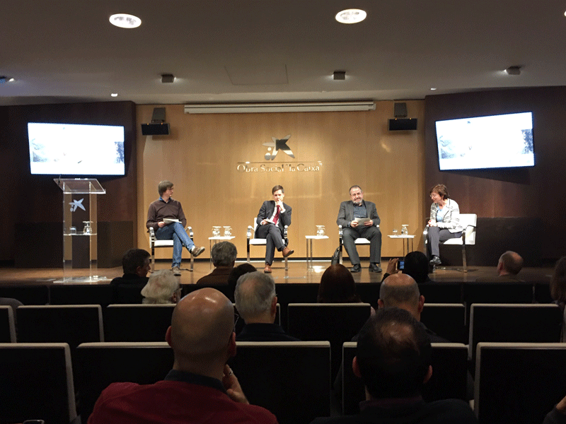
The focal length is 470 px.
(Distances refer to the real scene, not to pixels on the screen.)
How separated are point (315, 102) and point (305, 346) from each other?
7.37 meters

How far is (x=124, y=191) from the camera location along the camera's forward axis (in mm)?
8250

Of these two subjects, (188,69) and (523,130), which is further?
(523,130)

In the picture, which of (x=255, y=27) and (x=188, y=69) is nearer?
(x=255, y=27)

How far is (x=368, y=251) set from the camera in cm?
838

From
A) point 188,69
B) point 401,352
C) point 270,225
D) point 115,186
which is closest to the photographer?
point 401,352

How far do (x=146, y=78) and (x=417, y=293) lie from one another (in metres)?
4.73

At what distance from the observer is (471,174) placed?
25.9ft

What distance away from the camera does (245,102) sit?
27.9ft

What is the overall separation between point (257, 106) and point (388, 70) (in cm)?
338

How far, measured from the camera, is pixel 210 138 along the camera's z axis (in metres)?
8.63

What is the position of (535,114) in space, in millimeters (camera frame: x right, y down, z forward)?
(4048, -1568, 7566)

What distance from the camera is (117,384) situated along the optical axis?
3.61 feet

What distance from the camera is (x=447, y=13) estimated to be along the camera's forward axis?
3857 mm

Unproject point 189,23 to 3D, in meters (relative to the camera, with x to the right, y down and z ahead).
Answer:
(-0.80, -1.61, 4.03)

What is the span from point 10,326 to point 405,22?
3689 millimetres

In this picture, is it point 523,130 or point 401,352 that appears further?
point 523,130

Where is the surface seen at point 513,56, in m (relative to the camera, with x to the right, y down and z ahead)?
(2.44, -1.64, 5.00)

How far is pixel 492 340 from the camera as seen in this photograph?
2.53 meters

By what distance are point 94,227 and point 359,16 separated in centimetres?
378

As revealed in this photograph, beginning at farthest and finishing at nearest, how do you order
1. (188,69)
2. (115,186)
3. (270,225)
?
(115,186) → (270,225) → (188,69)

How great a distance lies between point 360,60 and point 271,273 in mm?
3039

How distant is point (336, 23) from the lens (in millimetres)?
4070
